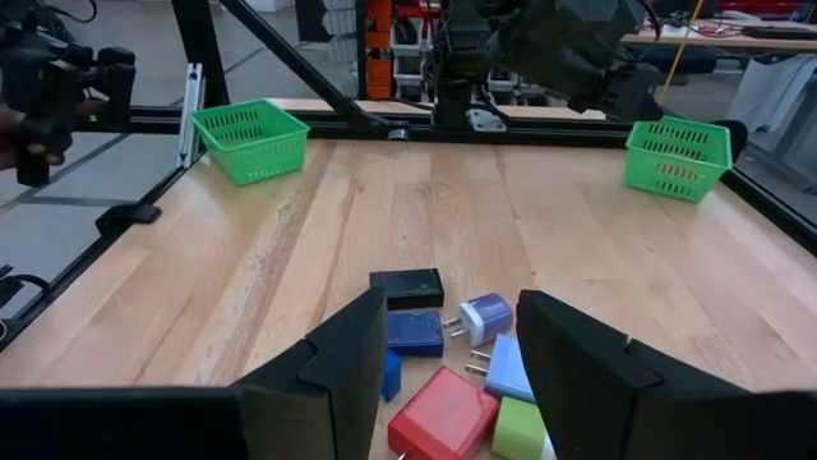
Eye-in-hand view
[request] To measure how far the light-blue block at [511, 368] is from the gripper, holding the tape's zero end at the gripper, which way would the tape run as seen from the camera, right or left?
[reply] Right.
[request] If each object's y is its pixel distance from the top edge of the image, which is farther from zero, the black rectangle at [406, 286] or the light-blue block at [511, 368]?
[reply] The light-blue block.
